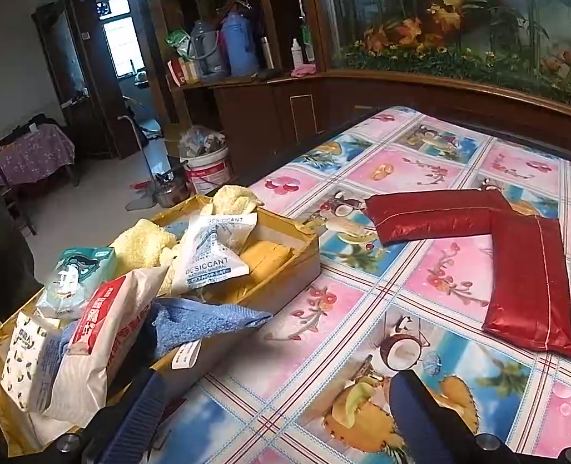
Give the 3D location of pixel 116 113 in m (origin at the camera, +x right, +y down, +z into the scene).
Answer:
(-1.854, -1.388, 3.343)

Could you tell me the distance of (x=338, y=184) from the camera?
43.8 centimetres

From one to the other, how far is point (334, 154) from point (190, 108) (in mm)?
1827

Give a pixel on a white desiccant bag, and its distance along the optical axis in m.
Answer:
(213,253), 0.257 m

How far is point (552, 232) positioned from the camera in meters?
0.27

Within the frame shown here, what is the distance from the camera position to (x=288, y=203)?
1.359 ft

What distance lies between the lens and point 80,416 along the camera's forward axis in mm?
149

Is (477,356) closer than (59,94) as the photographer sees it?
Yes

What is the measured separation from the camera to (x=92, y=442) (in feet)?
0.20

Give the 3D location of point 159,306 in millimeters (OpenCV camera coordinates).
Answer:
(-90, 51, 228)

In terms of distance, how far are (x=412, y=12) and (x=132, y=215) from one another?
2.06 metres

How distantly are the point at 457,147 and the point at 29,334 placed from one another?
62.5 cm

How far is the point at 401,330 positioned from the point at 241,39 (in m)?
1.72

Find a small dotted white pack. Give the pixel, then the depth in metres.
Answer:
[29,359], 0.195 metres

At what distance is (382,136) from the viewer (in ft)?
1.80

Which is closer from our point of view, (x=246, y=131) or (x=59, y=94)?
(x=246, y=131)

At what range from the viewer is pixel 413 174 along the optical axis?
447 millimetres

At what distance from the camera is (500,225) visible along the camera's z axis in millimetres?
295

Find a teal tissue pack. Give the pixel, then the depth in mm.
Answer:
(79, 279), 238 mm

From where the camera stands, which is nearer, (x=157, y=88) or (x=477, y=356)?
(x=477, y=356)
